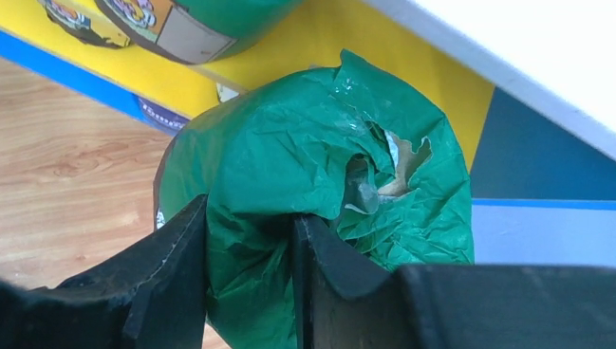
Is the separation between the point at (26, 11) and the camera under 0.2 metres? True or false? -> false
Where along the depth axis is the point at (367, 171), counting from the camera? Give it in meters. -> ~0.143 metres
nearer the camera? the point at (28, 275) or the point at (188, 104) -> the point at (188, 104)
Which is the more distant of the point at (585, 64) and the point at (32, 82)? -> the point at (32, 82)
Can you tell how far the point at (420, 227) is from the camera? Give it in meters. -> ~0.154 metres
